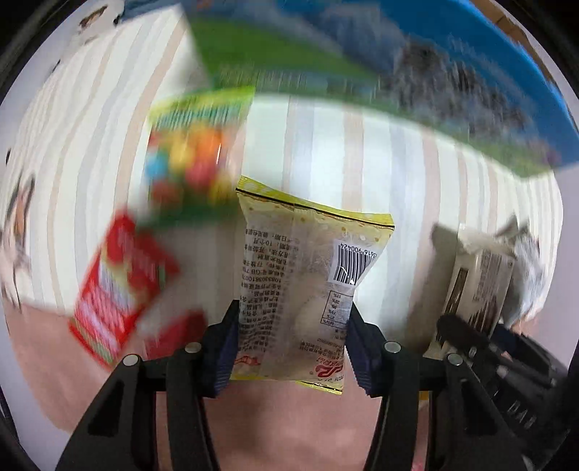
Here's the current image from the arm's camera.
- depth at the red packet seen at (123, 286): 12 cm
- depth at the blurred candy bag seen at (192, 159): 12 cm
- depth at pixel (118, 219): 12 cm
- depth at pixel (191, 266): 13 cm
